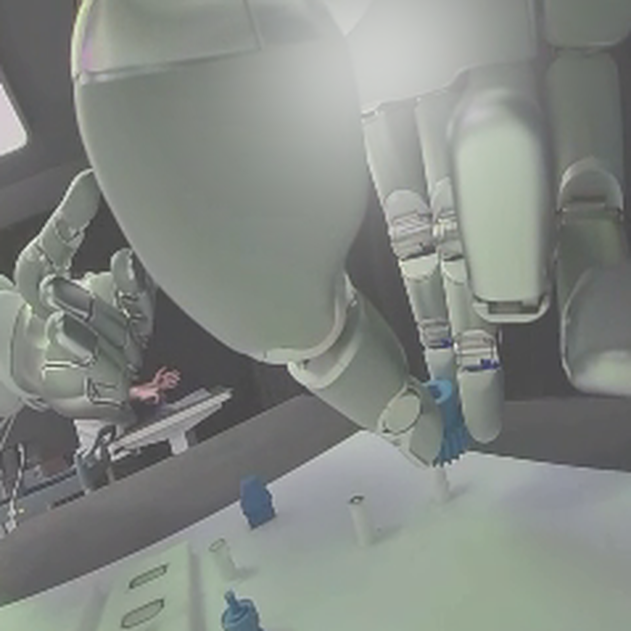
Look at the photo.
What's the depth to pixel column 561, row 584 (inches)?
3.1 inches
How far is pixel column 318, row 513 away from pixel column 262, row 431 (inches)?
12.8 inches
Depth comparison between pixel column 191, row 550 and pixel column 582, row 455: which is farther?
pixel column 191, row 550
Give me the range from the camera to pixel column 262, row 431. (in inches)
20.3 inches
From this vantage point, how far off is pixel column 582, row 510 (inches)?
4.0 inches
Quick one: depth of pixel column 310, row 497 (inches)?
9.1 inches
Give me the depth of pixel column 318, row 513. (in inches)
8.0 inches
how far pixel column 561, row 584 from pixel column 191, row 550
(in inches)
8.2 inches
